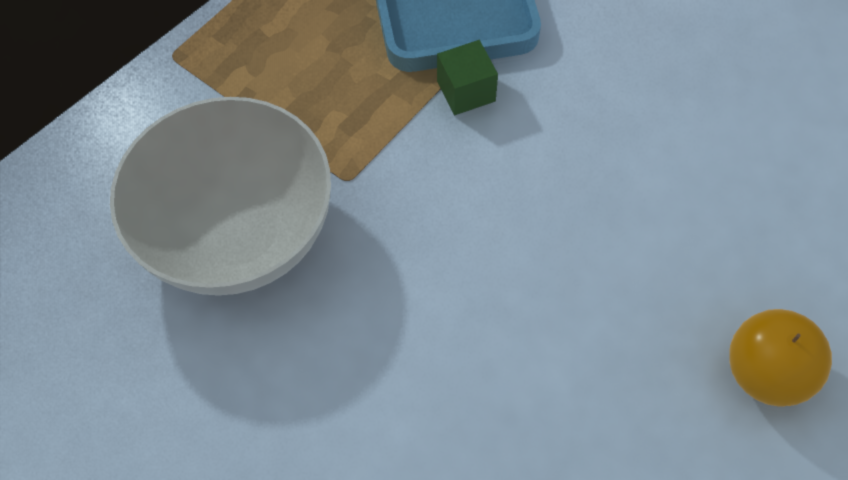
Q: Estimate how far the spot at pixel (x=749, y=249) lies from the cube near (x=467, y=77) in the physical scene. No need to be exact.
A: 10 inches
Q: please estimate depth for the bowl near (x=221, y=195)
No need to be exact.
A: 31 inches
Q: Please tell me the depth of the cube near (x=467, y=77) as seen from the camera. No need to be exact.
A: 31 inches
Q: Now find how far the spot at pixel (x=200, y=202) is from the spot at pixel (x=88, y=411). No need to be exact.
A: 7 inches
Q: Can you tell how far the spot at pixel (x=303, y=244) is from the camera? No need to be exact.
A: 28 inches
